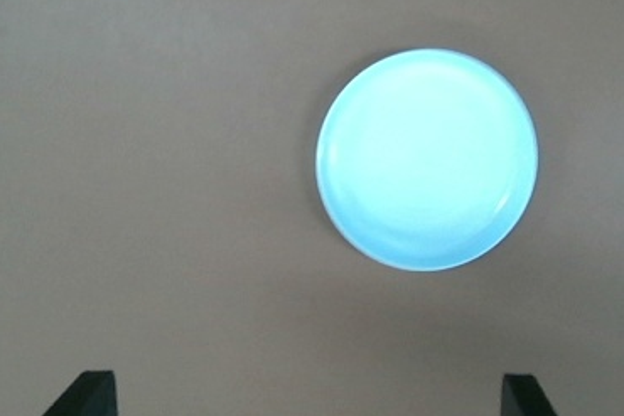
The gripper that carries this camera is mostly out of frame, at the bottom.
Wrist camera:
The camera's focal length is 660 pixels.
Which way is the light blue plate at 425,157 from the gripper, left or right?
right
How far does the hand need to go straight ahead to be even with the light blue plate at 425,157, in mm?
401 millimetres
